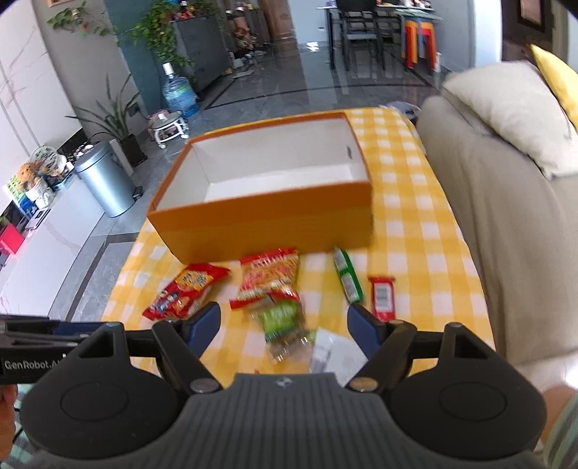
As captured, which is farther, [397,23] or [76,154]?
[397,23]

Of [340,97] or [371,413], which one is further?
[340,97]

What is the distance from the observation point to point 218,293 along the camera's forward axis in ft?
1.20

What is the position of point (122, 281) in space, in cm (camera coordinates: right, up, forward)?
(-29.1, -6.9, 42.0)

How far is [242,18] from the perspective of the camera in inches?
146.94

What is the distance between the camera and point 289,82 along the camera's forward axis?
91.73 inches

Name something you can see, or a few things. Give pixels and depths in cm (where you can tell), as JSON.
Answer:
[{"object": "orange-red chip bag", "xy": [269, 278], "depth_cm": 31.8}, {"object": "red bar", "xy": [383, 298], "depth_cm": 29.5}, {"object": "green bar", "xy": [346, 276], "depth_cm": 32.1}, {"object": "red cracker bag", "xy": [186, 292], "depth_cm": 33.7}, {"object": "grey bin", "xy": [104, 184], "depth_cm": 120.3}, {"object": "green clear packet", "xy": [285, 325]}]

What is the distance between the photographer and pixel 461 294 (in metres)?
0.28

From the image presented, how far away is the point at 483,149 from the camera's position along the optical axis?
496 millimetres

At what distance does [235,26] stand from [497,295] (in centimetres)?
549.3

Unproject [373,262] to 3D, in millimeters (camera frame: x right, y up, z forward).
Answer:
(117, -26, 347)

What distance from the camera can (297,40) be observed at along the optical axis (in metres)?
3.74

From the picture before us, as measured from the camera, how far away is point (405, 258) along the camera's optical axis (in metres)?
0.34

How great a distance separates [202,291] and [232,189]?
24.8cm

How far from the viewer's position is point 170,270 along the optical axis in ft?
1.36

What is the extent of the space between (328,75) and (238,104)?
980 millimetres

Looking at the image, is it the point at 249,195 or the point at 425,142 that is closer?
the point at 249,195

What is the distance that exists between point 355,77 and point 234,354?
2.61 meters
